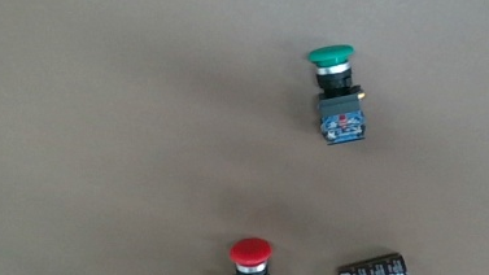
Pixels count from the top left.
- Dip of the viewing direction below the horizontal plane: 75 degrees
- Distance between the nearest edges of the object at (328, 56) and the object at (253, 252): 17.0 centimetres
